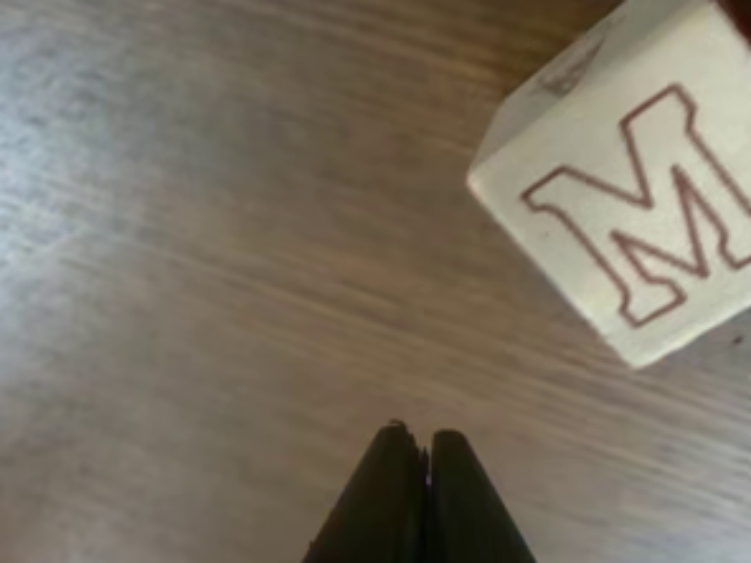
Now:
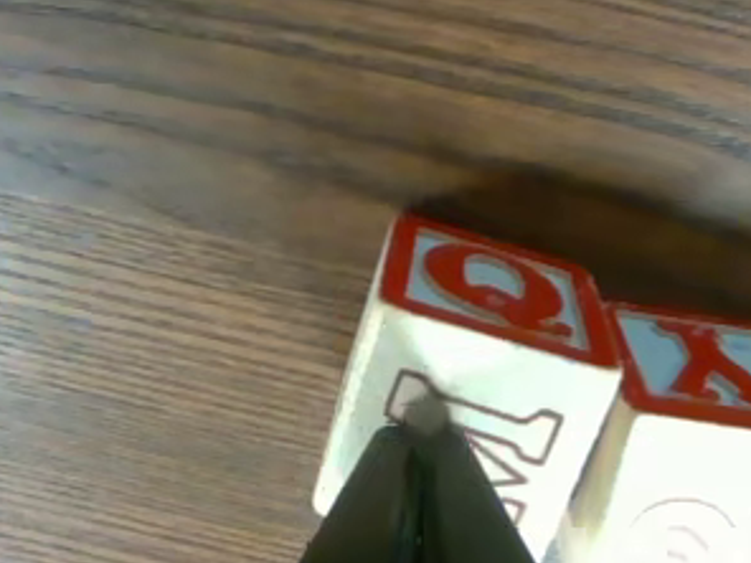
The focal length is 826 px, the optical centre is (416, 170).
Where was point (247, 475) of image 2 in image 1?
[439, 215]
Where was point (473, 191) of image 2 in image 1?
out of view
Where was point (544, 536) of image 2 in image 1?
out of view
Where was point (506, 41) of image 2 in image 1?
out of view
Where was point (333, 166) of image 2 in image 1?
out of view
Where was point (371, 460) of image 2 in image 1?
on the gripper
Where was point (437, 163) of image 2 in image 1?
out of view
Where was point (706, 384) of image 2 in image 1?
out of view
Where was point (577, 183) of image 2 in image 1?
out of view
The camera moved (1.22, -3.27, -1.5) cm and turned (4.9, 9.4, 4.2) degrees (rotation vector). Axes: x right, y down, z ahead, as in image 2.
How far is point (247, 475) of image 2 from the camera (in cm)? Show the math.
In image 1: (439, 215)
Lens distortion: small
Without the rotation = (439, 215) rotated by (-4.9, -9.4, -4.2) degrees = (308, 290)
Parallax in y = 290 - 475 = -185 px
Pixels from centre = 290 - 170 = 120 px
Depth = (focal length * move down - pixels from centre * move ahead) / parallax = (826 * (-3.27) - 120 * (-1.5)) / (-185) = (-2701.02 - (-180)) / (-185) = -2521.02 / (-185) = 13.6 cm
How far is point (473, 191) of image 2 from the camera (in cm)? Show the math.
In image 1: out of view, so can't triangulate
Depth by eye ≈ 11.9 cm
